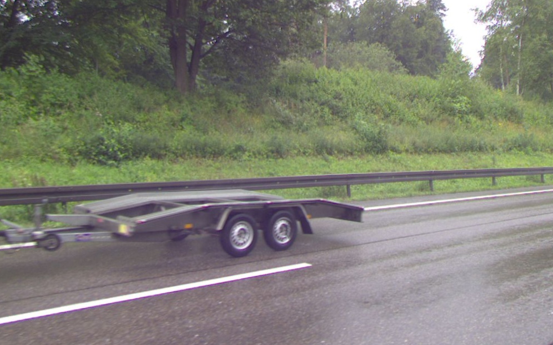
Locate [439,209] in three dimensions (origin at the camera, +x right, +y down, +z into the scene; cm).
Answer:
(386, 84, 1309)

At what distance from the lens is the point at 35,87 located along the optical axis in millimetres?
17741

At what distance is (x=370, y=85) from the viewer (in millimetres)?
27450

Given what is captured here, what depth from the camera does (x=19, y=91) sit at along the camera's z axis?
1566 cm

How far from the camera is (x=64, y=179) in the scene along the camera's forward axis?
10.9 metres

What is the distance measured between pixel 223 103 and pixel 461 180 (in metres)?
9.59

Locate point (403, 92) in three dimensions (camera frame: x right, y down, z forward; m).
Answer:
(6.62, -4.03, 28.44)

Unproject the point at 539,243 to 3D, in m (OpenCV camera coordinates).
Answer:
(4.04, 1.05, 8.50)

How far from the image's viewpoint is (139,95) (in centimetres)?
1773

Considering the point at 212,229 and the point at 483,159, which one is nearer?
the point at 212,229

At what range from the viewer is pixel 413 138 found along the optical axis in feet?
75.1

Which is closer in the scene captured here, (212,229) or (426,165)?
(212,229)

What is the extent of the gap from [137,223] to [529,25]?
41.0 metres

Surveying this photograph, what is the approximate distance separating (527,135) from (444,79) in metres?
5.32

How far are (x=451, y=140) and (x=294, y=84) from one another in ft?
24.4

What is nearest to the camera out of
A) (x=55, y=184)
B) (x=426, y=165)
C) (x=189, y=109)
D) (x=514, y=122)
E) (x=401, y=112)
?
(x=55, y=184)

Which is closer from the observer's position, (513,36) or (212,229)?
(212,229)

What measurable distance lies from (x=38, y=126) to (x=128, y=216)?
663 centimetres

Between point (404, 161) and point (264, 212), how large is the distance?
44.9 feet

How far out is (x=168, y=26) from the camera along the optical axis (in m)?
20.3

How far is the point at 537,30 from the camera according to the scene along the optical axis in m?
39.5

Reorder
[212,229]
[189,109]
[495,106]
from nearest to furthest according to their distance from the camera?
[212,229]
[189,109]
[495,106]

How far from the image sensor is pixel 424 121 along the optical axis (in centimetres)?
2660
